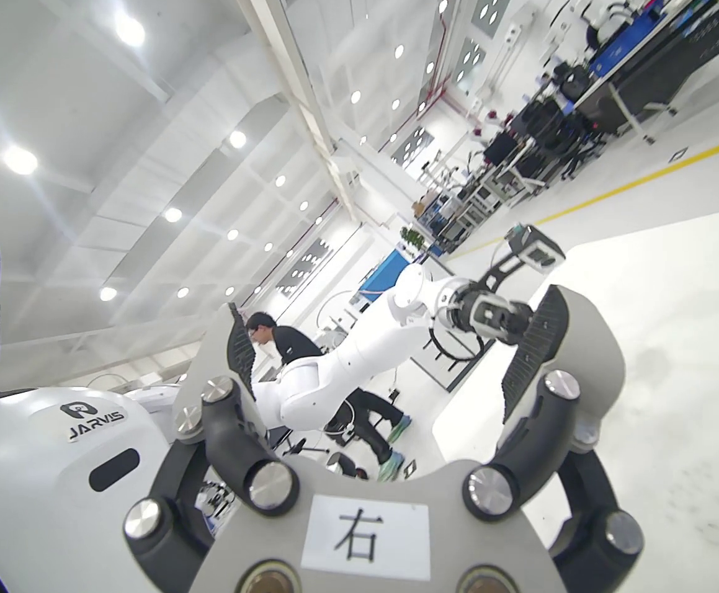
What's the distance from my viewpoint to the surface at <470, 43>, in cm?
557.6 centimeters.
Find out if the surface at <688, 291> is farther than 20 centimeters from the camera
Yes.
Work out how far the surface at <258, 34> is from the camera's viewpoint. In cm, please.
274.5 centimeters.
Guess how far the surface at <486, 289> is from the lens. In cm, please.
39.5 centimeters.
